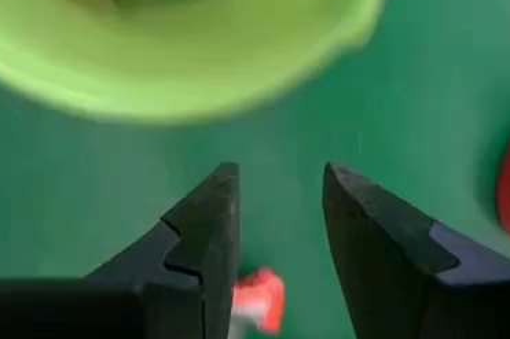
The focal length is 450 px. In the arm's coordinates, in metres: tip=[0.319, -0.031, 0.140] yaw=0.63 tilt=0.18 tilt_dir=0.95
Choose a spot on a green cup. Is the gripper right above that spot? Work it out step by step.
Green cup: at (184, 61)
Going straight down, the gripper lands at: (223, 68)
Offset right in the image ~ -0.023 m
Offset up in the image ~ 0.021 m
Image right, in the arm's axes = (cos(yaw), sin(yaw)) = (cos(0.63), sin(0.63)) = (0.808, 0.589)
Image up, in the arm's axes = (-sin(yaw), cos(yaw)) = (-0.589, 0.808)
Move = offset right * image right + offset up * image up = -0.023 * (0.808, 0.589) + 0.021 * (-0.589, 0.808) = (-0.031, 0.003) m
Goal = tip + move = (0.319, -0.031) + (-0.031, 0.003) = (0.288, -0.028) m
Length of the move = sqrt((-0.031)**2 + 0.003**2) = 0.031 m
Lined up (within 0.02 m)? 0.031 >= 0.02, so no
